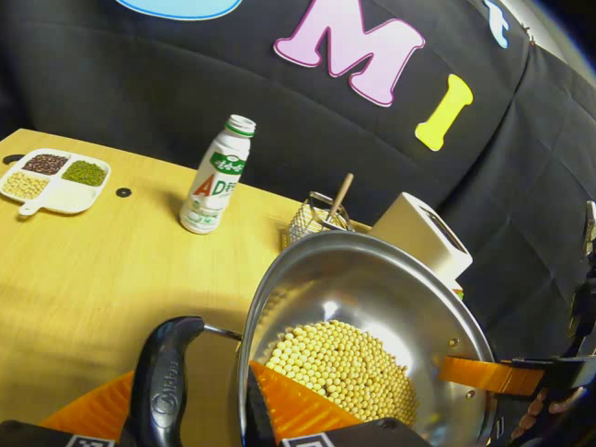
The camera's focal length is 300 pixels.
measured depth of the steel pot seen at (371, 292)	27.5 centimeters.
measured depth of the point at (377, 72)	65.3 centimeters.
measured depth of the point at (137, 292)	29.0 centimeters.
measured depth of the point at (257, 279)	42.5 centimeters.
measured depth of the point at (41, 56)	33.0 centimeters.
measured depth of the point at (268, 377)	11.9 centimeters.
